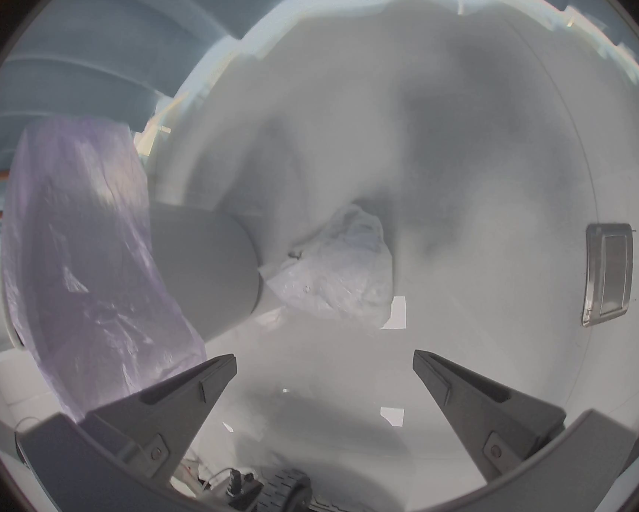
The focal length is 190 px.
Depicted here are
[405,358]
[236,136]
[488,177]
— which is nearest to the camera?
[488,177]

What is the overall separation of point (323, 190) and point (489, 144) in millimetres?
181

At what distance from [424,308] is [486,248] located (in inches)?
3.27

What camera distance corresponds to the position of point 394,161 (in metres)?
0.172

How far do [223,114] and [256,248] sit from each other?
0.262 m

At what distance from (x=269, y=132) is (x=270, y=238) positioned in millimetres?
151

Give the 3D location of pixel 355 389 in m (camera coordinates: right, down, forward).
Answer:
(0.044, 0.166, 0.204)

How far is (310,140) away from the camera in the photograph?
0.212 m

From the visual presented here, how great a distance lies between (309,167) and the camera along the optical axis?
215mm

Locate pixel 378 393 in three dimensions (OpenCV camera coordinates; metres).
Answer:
(0.070, 0.165, 0.192)

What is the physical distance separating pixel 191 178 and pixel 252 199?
189 millimetres

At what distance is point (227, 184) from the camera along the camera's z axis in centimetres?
27.4

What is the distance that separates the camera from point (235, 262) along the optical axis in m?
0.216

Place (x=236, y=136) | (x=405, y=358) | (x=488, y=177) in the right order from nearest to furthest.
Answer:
1. (x=488, y=177)
2. (x=405, y=358)
3. (x=236, y=136)

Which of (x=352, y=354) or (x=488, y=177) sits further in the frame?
(x=352, y=354)

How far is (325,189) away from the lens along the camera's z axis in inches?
8.18

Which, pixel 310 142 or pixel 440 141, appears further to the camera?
pixel 310 142

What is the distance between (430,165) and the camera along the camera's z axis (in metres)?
0.156

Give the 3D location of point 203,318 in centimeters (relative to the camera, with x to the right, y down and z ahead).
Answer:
(-12.0, 6.2, 17.4)

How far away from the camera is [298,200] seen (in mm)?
224

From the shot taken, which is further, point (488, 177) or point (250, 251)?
point (250, 251)

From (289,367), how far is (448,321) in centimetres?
21.6

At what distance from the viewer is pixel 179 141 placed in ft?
1.141
